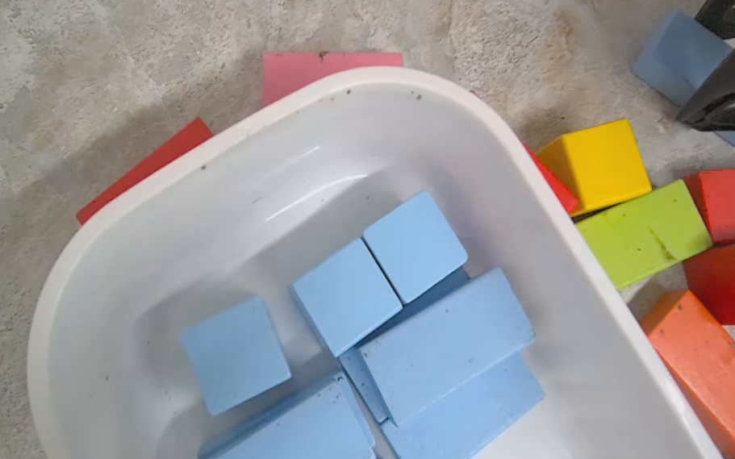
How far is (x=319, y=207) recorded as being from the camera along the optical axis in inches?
8.76

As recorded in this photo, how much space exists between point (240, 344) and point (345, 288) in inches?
1.61

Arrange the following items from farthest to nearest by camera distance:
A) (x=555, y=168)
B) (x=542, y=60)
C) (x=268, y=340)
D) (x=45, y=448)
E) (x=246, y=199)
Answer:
(x=542, y=60) > (x=555, y=168) > (x=246, y=199) > (x=268, y=340) > (x=45, y=448)

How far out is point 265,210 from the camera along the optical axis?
0.711 ft

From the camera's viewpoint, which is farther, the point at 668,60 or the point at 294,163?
the point at 668,60

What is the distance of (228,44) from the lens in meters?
0.229

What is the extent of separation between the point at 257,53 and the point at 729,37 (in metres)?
0.210

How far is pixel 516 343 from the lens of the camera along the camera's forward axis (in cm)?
20.1

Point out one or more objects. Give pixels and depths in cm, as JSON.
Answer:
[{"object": "white tray", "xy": [167, 244], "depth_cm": 18.4}]

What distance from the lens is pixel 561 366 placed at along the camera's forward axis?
0.214 m

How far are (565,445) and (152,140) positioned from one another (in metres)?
0.205

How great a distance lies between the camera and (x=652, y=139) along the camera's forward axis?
252 millimetres

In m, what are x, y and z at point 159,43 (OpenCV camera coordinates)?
(-0.090, -0.074, 0.224)

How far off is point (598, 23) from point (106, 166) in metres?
0.228

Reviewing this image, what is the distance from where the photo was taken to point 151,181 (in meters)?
0.154

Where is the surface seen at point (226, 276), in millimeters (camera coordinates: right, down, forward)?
(-57, 18, 212)

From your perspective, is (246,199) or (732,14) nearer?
(246,199)

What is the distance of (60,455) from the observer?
0.459 feet
